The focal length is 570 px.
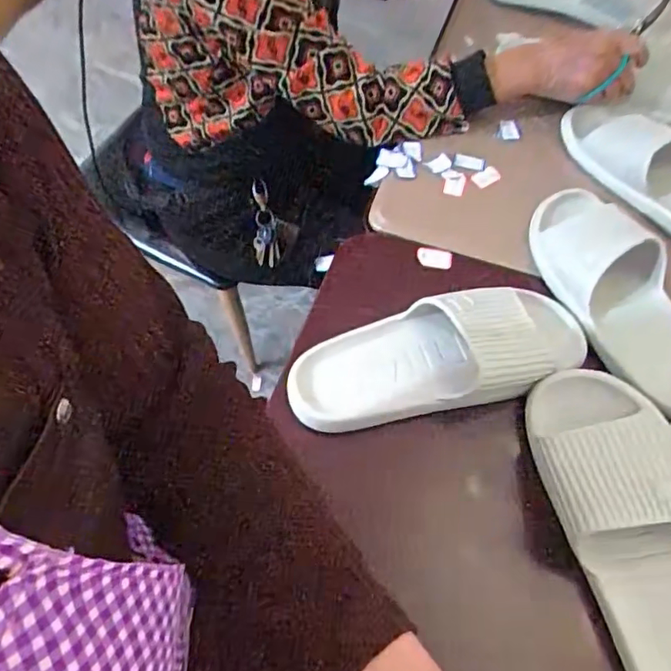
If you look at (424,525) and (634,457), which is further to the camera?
(424,525)

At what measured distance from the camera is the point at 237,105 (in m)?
0.784

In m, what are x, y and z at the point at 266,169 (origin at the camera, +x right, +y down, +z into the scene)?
(-0.104, -0.250, 0.854)

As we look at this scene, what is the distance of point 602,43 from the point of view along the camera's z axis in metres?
0.662

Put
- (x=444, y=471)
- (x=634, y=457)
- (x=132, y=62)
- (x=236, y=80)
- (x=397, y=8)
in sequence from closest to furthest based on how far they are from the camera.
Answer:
(x=634, y=457)
(x=444, y=471)
(x=236, y=80)
(x=397, y=8)
(x=132, y=62)

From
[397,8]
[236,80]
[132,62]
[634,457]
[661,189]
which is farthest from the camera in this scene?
[132,62]

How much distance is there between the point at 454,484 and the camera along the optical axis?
51.3 centimetres

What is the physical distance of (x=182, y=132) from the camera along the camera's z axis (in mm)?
837

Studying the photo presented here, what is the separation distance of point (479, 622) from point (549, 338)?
0.257 metres

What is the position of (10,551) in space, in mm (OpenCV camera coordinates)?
(-88, 58, 160)

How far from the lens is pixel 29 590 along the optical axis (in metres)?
0.172

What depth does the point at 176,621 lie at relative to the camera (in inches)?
9.39

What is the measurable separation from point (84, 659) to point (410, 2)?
1881 mm

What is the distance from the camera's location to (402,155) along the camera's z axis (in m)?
0.690

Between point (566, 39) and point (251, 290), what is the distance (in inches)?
39.62

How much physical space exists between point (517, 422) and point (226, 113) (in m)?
0.578

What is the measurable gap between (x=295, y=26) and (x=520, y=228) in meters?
0.342

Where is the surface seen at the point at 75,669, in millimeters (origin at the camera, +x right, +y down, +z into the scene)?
(-81, 103, 183)

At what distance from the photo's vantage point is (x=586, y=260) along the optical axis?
556 mm

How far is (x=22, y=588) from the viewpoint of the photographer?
17.0 cm

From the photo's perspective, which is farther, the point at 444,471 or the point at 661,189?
the point at 661,189

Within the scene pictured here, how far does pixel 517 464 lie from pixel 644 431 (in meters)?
0.106

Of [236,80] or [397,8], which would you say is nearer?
[236,80]
